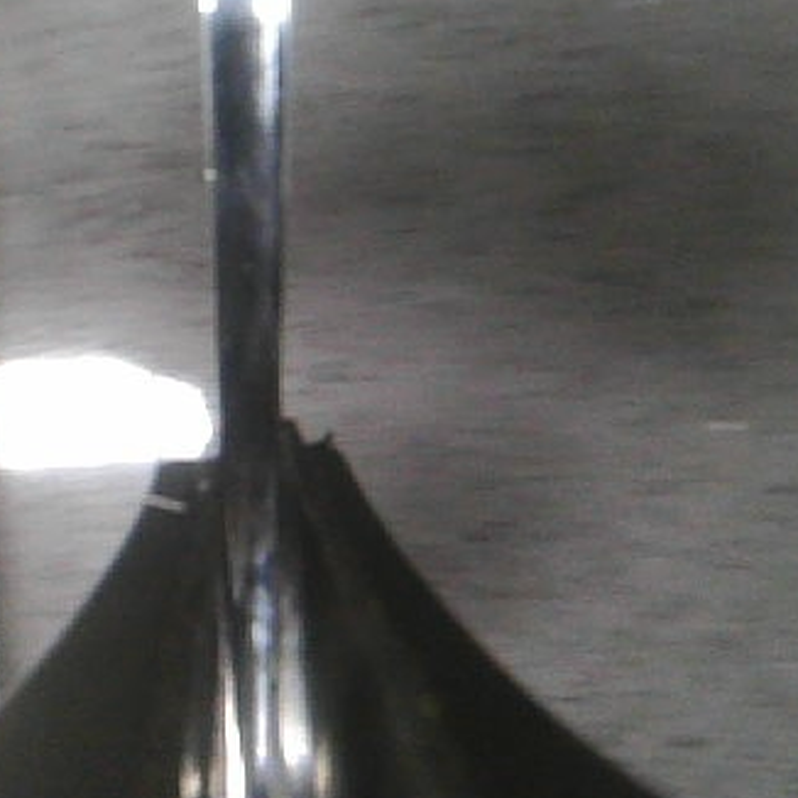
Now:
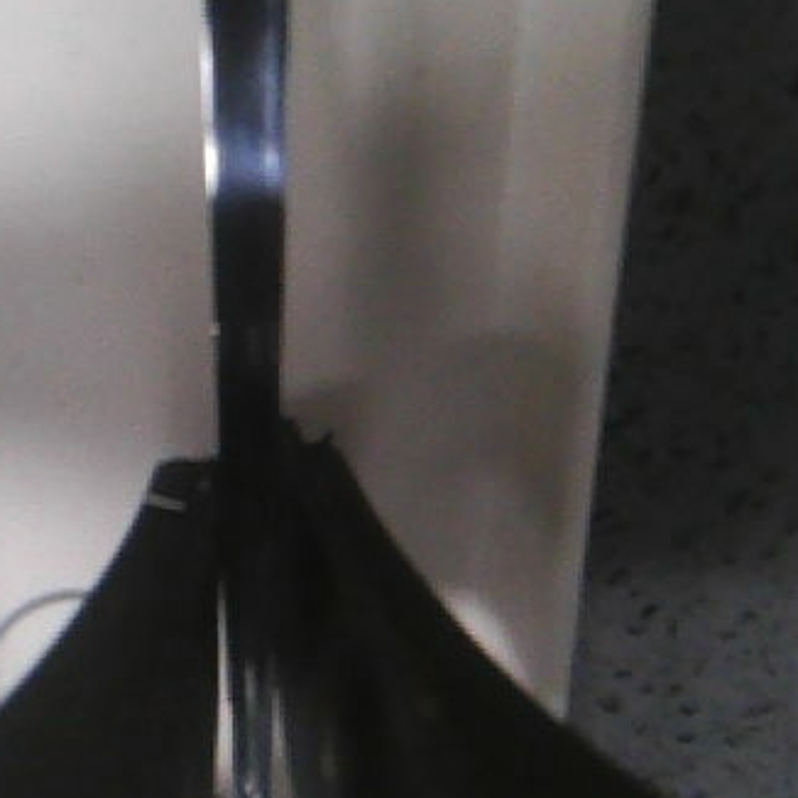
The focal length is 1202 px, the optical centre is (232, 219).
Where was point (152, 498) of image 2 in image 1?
on the gripper
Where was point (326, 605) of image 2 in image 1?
on the gripper
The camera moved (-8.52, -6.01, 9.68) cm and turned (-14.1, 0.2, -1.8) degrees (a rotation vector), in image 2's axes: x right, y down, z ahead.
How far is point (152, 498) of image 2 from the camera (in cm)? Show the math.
Same point in image 1: it moves with the camera, so can't triangulate
Depth: about 10.3 cm
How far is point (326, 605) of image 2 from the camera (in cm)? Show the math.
Same point in image 1: it moves with the camera, so can't triangulate
Depth: about 8.7 cm
